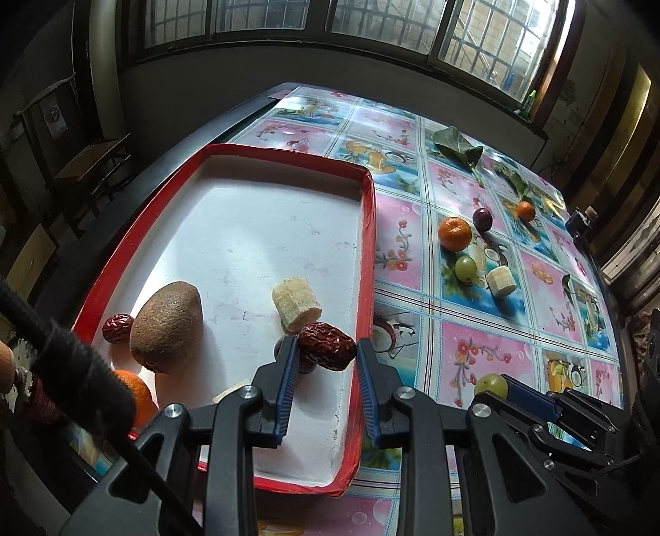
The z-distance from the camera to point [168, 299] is 13 cm.
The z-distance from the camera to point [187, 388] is 14 cm.
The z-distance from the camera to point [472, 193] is 34 cm.
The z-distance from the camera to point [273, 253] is 21 cm.
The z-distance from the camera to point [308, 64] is 91 cm.
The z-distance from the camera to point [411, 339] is 19 cm.
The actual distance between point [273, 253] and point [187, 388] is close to 13 cm.
